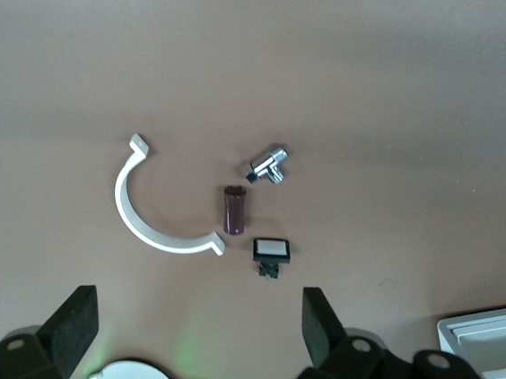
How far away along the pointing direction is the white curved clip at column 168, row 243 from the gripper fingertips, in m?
about 0.328 m
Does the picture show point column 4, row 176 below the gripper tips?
no
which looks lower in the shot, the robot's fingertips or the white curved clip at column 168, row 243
the robot's fingertips
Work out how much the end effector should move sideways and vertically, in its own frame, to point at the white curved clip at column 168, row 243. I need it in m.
left: 0.067 m, down: 0.064 m
